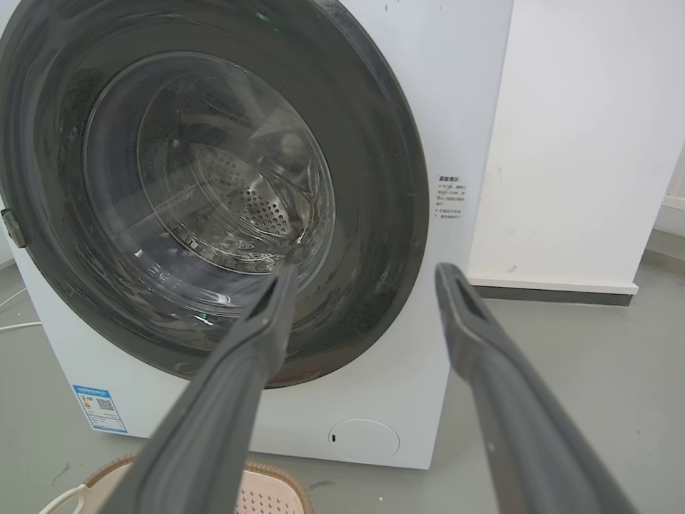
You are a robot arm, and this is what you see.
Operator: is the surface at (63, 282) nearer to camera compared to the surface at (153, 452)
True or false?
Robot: False.
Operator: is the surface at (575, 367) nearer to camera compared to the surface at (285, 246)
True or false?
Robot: False.
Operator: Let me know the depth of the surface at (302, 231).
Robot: About 0.461 m.
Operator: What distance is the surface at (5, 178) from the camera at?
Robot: About 0.410 m.
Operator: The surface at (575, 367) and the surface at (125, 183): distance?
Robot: About 0.959 m.
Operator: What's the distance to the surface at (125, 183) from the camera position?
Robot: About 0.456 m.
